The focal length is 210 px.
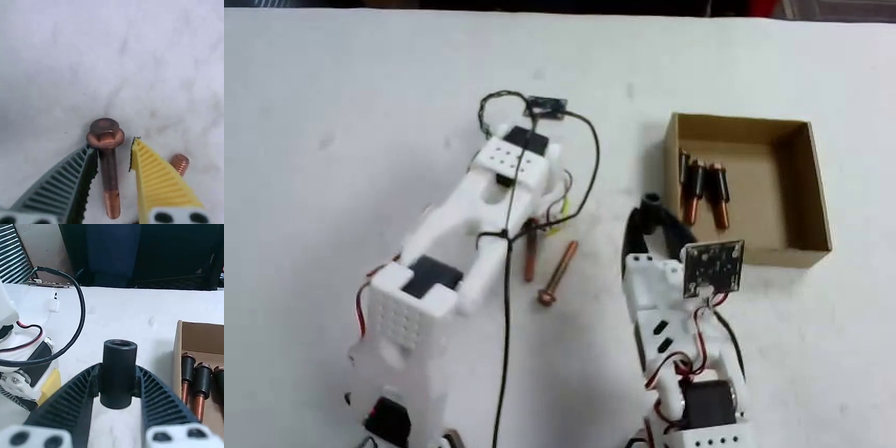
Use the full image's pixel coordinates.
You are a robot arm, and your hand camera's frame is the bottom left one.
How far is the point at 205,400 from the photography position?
0.22m

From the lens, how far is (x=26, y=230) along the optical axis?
1.17m

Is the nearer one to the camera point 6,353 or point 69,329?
point 6,353

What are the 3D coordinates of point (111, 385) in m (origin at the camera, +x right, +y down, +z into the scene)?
(0.000, 0.029, 0.123)

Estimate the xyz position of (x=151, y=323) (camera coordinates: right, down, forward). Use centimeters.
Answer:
(6.6, -2.1, 34.3)

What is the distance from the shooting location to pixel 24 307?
0.41 m

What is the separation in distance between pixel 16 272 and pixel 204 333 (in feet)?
3.52

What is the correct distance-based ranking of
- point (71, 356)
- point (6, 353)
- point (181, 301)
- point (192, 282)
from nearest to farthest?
point (6, 353)
point (71, 356)
point (181, 301)
point (192, 282)

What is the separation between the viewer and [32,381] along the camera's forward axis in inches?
7.27

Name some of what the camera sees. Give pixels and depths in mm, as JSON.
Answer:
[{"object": "upright black cylindrical sleeve", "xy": [119, 359], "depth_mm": 119}]

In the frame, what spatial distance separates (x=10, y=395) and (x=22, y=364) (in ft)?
0.23

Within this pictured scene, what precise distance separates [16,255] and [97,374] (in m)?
1.16

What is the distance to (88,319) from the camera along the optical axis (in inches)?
14.36

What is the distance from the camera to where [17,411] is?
238 mm

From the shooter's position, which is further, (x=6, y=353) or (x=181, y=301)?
(x=181, y=301)

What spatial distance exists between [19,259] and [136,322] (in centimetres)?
99.3

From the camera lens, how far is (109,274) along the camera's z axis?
1.574ft

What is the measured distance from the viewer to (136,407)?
8.97 inches
